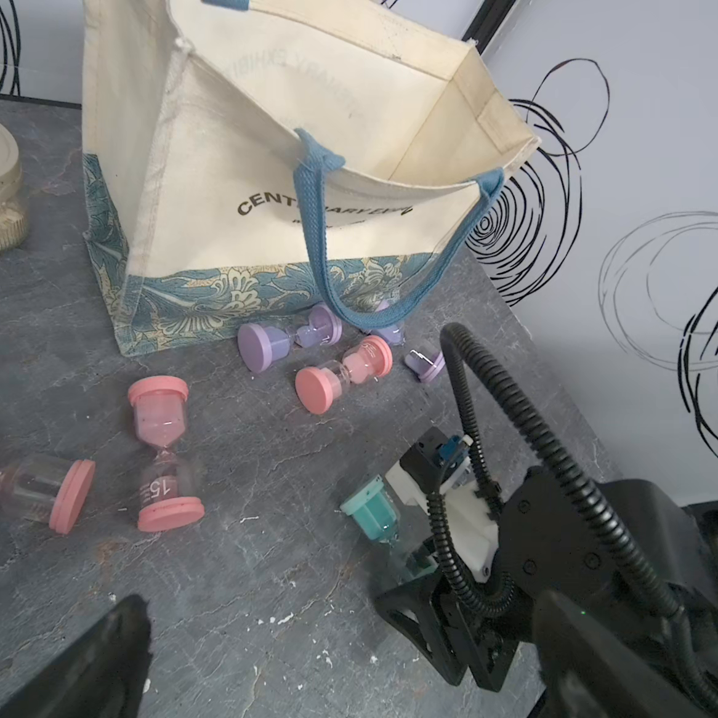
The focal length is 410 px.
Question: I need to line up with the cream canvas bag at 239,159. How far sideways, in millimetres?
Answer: left by 61

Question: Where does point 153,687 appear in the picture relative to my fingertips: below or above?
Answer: below

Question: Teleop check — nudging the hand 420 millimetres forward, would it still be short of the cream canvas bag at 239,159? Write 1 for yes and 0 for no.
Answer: 0

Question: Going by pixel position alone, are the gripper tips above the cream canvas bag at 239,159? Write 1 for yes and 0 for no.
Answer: 0

